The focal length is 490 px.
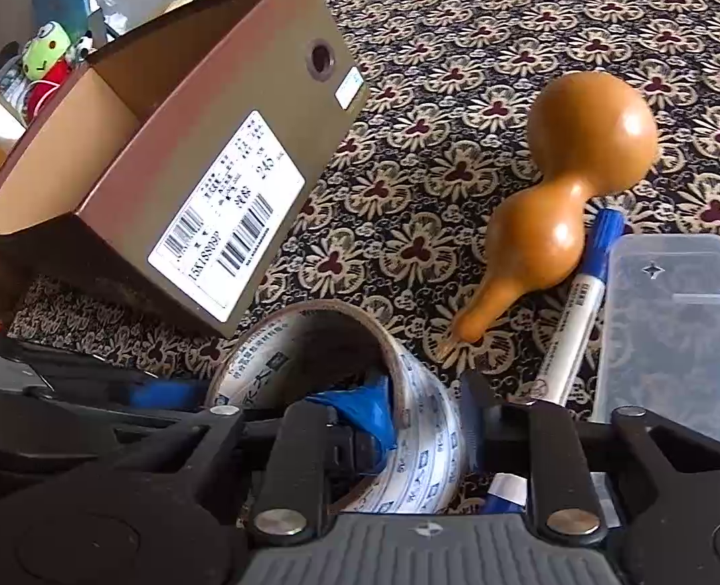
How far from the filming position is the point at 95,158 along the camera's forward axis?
18.35 inches

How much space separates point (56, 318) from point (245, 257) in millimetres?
255

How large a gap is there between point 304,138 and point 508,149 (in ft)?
0.389

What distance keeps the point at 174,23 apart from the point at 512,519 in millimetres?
413

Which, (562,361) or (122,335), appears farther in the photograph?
(122,335)

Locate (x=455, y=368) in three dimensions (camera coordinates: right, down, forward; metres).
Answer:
(0.039, 0.032, 0.205)

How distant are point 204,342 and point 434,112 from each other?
19.6 centimetres

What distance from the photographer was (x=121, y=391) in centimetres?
19.1

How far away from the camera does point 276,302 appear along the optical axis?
273mm

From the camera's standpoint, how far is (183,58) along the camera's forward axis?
37.7 cm

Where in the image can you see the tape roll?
[431,438]

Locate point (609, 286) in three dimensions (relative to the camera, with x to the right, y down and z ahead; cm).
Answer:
(9.3, -0.1, 17.0)

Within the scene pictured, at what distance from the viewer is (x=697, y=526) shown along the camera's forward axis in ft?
0.155

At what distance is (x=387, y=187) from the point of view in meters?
0.277

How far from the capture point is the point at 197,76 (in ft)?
0.709

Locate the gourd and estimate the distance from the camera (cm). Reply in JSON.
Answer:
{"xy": [571, 194], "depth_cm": 18.2}

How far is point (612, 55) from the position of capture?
248 mm

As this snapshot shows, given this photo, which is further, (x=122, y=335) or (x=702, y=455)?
(x=122, y=335)

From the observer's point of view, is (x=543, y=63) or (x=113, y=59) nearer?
(x=543, y=63)
